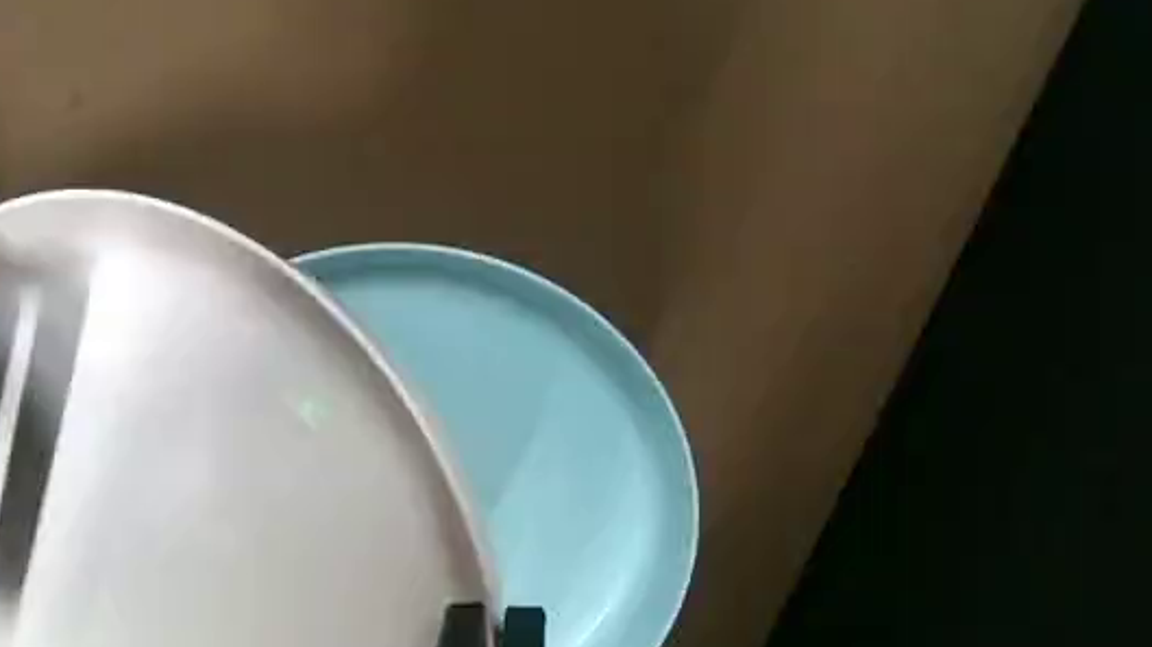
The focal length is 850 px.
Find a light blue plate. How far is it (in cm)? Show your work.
Position in the image: (554, 412)
Opposite edges: (430, 246), (665, 634)
Apparent size = √((665 − 430)² + (634 − 246)²) = 454 px
Physical size ≈ 14.4 cm
Depth = focal length × physical size ÷ apparent size = 850 × 14.4 ÷ 454 = 27.0 cm
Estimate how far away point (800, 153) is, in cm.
44.6
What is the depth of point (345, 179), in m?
0.28
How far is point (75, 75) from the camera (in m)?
0.22
